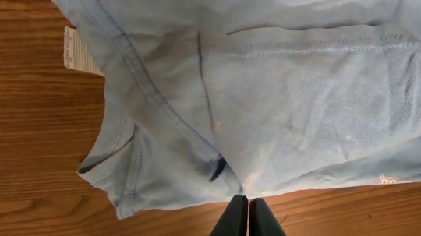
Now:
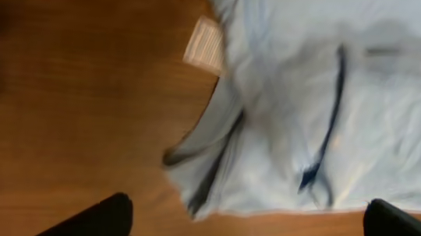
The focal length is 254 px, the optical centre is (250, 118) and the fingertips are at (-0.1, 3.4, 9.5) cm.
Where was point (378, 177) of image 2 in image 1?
[284, 154]
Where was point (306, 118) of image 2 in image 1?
[184, 107]
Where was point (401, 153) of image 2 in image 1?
[295, 128]
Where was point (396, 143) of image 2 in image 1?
[288, 119]
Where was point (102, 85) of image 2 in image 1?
out of view
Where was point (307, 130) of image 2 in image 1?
[190, 119]
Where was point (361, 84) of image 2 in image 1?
[219, 65]
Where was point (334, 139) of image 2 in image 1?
[215, 123]
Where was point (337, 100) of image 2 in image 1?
[204, 85]
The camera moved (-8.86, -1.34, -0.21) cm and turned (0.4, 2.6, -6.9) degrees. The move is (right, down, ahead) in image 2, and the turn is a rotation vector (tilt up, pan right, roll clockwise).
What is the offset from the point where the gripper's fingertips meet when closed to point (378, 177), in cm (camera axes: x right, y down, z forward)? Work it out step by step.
Same point in image 1: (284, 154)
Lens distortion: small
Corrected for the turn = (284, 154) rotated by (-0.4, -2.6, 6.9) degrees = (268, 159)
Disparity in x = 268 - 378 = -110 px
Pixels from centre = 268 - 250 = 18 px
Depth = (focal length * move right - pixels from centre * move ahead) / disparity = (254 * (-8.86) - 18 * (-0.21)) / (-110) = (-2250.44 - (-3.78)) / (-110) = -2246.66 / (-110) = 20.4 cm
Right of the camera = (x - centre x) * depth / focal length = (378 - 250) * 20.4 / 254 = 10.3 cm
Down from the camera = (y - centre y) * depth / focal length = (177 - 118) * 20.4 / 254 = 4.7 cm
From the fingertips = (right, down, depth) - fingertips = (10.3, 4.7, 20.4) - (-0.1, 3.4, 9.5) = (10.4, 1.3, 10.9) cm
Between the fingers? no
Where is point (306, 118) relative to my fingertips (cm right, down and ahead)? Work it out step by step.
Same point in image 1: (184, 107)
Lens distortion: small
Corrected for the turn = (184, 107) rotated by (-0.4, -2.6, 6.9) degrees = (173, 100)
Disparity in x = 173 - 306 = -133 px
Pixels from centre = 173 - 250 = -77 px
Depth = (focal length * move right - pixels from centre * move ahead) / disparity = (254 * (-8.86) - (-77) * (-0.21)) / (-133) = (-2250.44 - 16.17) / (-133) = -2266.61 / (-133) = 17.0 cm
Right of the camera = (x - centre x) * depth / focal length = (306 - 250) * 17.0 / 254 = 3.7 cm
Down from the camera = (y - centre y) * depth / focal length = (118 - 118) * 17.0 / 254 = 0.0 cm
From the fingertips = (right, down, depth) - fingertips = (3.7, 0.0, 17.0) - (-0.1, 3.4, 9.5) = (3.8, -3.4, 7.5) cm
Between the fingers? no
